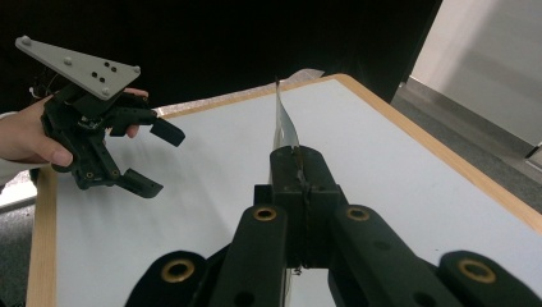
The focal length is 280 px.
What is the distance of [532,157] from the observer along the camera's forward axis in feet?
4.493

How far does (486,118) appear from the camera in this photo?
146.7 cm

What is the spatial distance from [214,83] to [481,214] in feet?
3.587

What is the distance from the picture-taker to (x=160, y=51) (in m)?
1.032

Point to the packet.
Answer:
[284,118]

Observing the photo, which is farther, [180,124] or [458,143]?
[458,143]

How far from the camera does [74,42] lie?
88.7cm

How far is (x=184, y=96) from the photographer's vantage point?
3.942 ft

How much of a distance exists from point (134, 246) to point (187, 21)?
3.053 ft

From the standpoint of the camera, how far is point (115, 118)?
0.304 m

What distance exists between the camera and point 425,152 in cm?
42.5

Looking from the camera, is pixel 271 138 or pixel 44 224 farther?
pixel 271 138

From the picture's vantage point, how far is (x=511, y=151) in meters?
1.393

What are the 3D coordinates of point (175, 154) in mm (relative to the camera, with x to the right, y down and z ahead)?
(-135, 1, 395)

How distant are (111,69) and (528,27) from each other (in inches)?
65.12

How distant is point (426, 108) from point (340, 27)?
74.1cm

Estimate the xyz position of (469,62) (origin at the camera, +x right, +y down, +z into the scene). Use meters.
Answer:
(1.048, -0.480, 1.450)

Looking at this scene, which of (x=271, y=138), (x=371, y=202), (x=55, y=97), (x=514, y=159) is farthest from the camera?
(x=514, y=159)
